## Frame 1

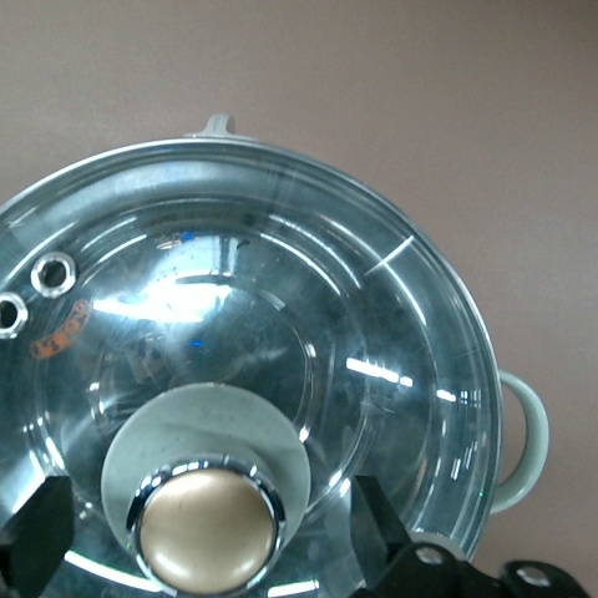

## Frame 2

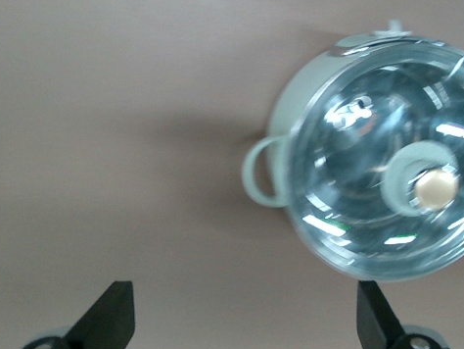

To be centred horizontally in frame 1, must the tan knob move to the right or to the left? right
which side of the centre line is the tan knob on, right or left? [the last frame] right
